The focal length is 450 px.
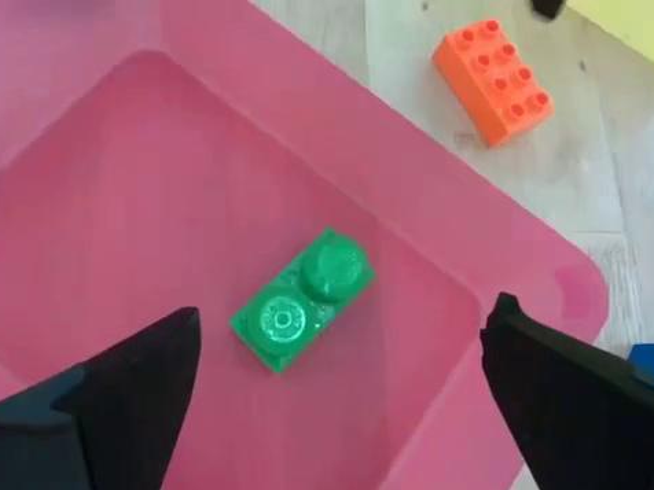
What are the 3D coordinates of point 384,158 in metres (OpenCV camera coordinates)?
(0.024, -0.037, 0.195)

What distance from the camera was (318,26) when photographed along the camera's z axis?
255 mm

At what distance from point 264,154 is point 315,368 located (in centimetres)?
11.0

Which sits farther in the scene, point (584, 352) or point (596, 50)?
point (596, 50)

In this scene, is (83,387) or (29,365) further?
(29,365)

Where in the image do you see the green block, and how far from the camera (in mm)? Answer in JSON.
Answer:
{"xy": [301, 304], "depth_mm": 176}

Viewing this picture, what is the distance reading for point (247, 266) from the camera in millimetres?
213

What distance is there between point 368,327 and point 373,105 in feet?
0.338

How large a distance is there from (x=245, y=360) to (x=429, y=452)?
3.52 inches

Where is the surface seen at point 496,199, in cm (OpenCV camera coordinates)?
(6.4, -1.7, 17.3)

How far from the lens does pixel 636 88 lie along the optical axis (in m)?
0.282

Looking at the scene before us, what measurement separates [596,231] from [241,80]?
0.206m

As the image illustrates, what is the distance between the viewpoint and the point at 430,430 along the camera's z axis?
0.670ft

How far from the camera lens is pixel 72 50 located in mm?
196

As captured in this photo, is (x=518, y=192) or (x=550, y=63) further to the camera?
(x=550, y=63)

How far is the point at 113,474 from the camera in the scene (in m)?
0.064

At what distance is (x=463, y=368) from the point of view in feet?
0.713

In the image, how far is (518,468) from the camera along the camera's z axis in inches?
5.73

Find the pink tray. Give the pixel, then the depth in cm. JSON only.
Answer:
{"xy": [18, 122], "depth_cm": 19.7}
